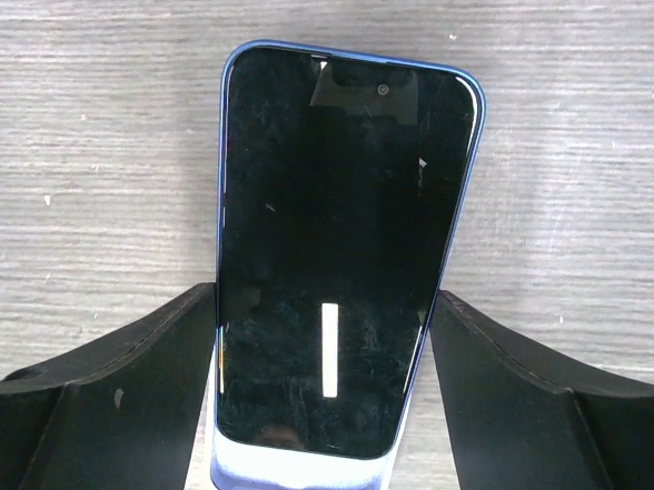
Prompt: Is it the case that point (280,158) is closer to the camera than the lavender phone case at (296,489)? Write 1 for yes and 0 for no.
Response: 1

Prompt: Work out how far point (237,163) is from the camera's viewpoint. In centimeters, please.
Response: 13.5

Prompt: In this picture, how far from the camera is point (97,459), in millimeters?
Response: 73

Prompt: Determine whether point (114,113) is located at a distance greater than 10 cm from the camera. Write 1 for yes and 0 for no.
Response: 1

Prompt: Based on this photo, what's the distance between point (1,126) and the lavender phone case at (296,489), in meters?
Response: 0.188

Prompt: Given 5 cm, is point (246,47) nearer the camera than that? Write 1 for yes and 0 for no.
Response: 0

